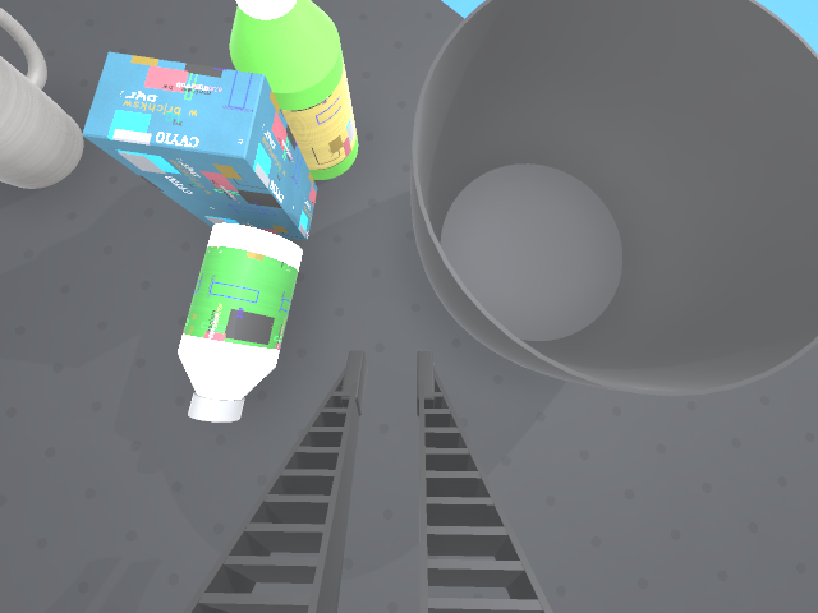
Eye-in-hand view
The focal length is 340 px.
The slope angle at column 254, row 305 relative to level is 38°.
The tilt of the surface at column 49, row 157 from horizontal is 83°.
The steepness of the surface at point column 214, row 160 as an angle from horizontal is 89°.
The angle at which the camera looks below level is 81°.
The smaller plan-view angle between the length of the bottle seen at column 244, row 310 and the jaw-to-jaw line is 80°.
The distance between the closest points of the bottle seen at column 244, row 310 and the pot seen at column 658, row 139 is 8 cm.
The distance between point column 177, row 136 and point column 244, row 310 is 9 cm.
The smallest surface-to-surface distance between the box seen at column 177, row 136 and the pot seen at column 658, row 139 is 8 cm.
